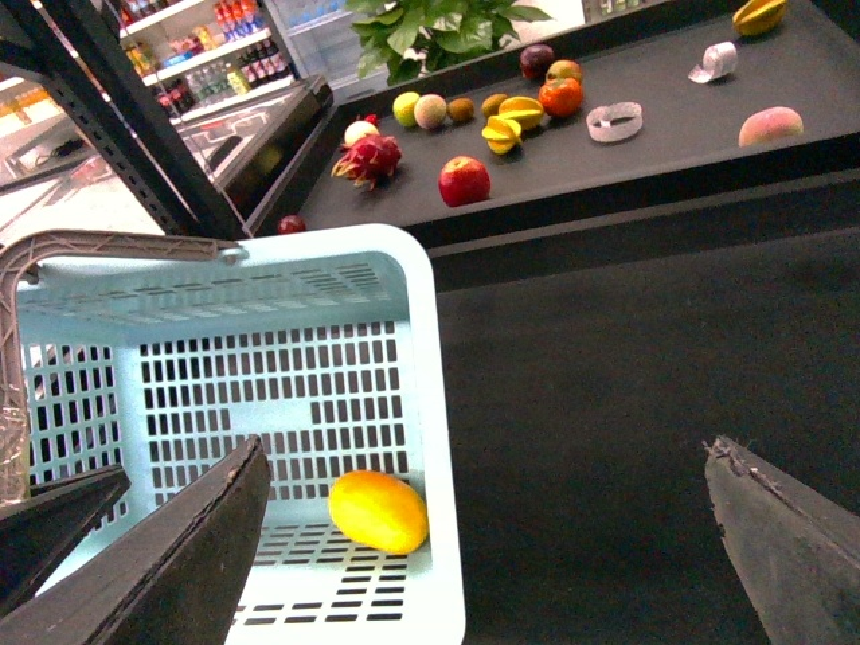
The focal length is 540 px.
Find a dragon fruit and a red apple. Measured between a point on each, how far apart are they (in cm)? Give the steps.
Dragon fruit: pixel (371, 157), depth ≈ 119.4 cm
Red apple: pixel (464, 178), depth ≈ 99.3 cm
Difference in the image plane ≈ 22.0 cm
Depth difference = 119.4 − 99.3 = 20.1 cm
Distance = √(difference in the image plane² + depth difference²) = √(22.0² + 20.1²) = 29.8 cm
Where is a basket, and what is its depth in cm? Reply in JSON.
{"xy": [297, 341], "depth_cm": 56.0}
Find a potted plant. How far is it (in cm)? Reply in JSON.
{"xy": [398, 34], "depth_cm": 207.2}
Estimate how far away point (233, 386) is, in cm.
56.4
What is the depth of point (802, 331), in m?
0.570
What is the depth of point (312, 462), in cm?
55.2
